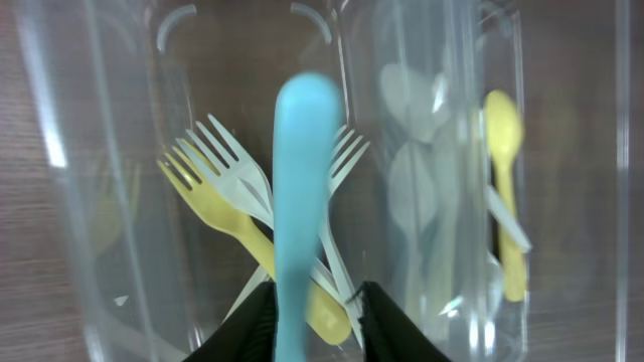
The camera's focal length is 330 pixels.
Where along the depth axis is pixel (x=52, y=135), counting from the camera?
Maybe 7.0 inches.
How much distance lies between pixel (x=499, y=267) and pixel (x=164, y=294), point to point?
Roughly 9.6 inches.
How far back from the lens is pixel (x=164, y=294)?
That's 7.8 inches.
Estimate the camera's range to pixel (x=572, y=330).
11.4 inches from the camera.
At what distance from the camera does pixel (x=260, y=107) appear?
Around 8.1 inches.
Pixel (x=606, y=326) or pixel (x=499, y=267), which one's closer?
It looks like pixel (x=499, y=267) is nearer.
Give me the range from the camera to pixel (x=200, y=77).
I'd estimate 7.7 inches.
